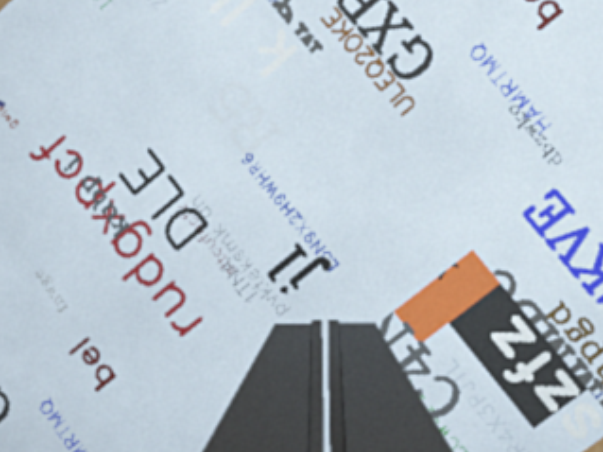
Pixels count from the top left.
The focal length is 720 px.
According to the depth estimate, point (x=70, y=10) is 9 inches from the camera.
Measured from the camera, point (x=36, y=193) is 9 inches away.
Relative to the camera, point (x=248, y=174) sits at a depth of 8 inches.
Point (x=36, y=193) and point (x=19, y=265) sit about 1 inch from each other.
